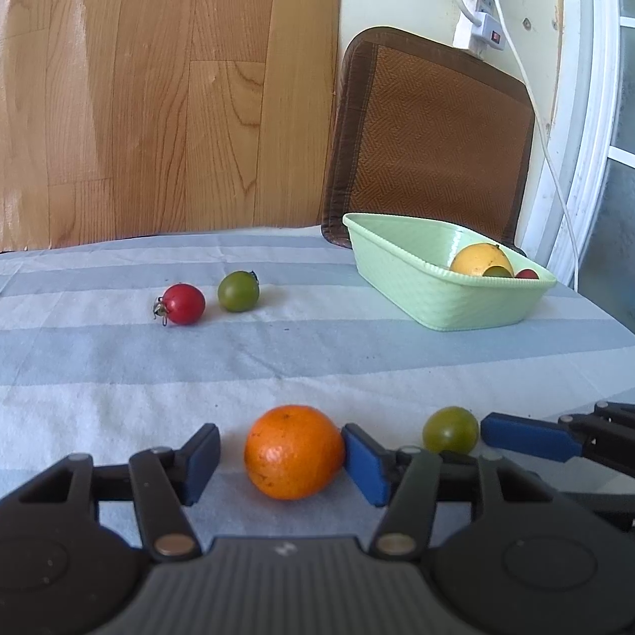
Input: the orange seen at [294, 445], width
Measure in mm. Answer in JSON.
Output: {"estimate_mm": 37}
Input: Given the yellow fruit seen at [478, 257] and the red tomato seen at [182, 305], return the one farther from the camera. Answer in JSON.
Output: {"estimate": "yellow fruit"}
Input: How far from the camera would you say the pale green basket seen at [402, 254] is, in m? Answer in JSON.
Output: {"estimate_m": 0.259}
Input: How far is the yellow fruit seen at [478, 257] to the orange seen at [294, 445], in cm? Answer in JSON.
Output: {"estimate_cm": 25.7}
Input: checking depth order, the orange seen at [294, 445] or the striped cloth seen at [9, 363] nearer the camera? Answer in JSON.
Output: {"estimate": "orange"}
